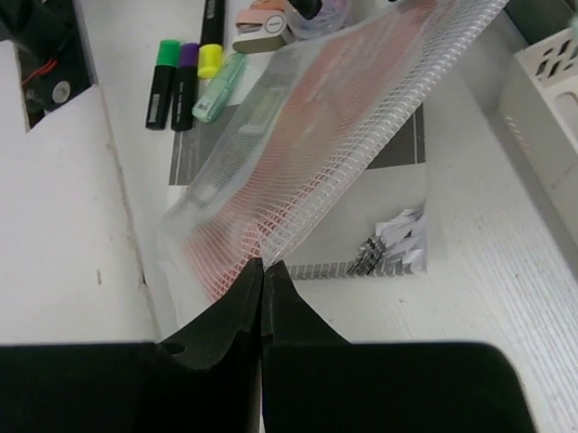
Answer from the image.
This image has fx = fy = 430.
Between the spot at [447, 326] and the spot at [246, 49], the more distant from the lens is the spot at [246, 49].
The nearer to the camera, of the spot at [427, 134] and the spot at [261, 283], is the spot at [261, 283].
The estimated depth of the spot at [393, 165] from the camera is thirty-seven centimetres.
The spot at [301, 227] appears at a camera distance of fourteen centimetres.
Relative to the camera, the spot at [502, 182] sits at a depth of thirty-five centimetres.
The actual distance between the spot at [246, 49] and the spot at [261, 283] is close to thirty-nine centimetres.
